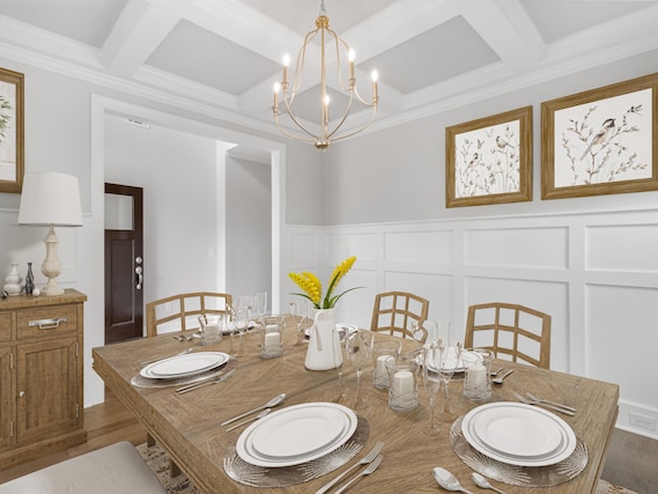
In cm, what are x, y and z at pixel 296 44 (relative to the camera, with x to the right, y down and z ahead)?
(-22, -136, 234)

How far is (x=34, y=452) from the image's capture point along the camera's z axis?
1924 millimetres

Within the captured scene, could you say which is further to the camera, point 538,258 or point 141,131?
point 141,131

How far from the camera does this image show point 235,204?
17.3ft

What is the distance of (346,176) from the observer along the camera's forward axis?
4072mm

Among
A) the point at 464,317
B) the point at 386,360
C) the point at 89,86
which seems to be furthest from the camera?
the point at 464,317

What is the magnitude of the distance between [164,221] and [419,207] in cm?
336

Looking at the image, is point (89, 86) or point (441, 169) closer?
point (89, 86)

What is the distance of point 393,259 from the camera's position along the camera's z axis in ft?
11.9

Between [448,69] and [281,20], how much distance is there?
4.73 feet

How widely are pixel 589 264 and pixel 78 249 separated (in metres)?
3.66

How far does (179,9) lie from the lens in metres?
1.91

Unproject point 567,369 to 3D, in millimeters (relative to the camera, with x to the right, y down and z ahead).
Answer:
(1715, 884, 2584)

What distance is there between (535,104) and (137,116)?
10.4 ft

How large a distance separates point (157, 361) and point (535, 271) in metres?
2.63

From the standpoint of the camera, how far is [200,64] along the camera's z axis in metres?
2.71

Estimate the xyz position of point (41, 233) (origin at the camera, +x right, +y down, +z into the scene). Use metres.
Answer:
(-2.03, -0.10, 2.39)

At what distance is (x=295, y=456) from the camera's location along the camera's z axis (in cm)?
75

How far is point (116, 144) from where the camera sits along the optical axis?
4237mm

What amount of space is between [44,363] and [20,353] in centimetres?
14

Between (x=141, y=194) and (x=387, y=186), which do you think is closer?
(x=387, y=186)

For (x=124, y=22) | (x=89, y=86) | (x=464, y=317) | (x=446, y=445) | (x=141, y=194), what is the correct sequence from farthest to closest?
(x=141, y=194) > (x=464, y=317) > (x=89, y=86) > (x=124, y=22) > (x=446, y=445)

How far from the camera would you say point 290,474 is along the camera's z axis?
0.72m
